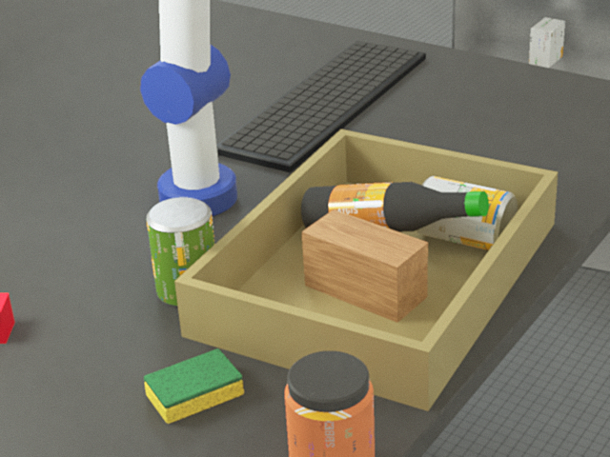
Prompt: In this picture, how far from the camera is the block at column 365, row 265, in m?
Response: 1.30

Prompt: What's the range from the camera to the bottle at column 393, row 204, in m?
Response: 1.37

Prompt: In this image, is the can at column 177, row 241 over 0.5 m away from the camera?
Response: yep

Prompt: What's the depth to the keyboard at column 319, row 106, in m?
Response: 1.77

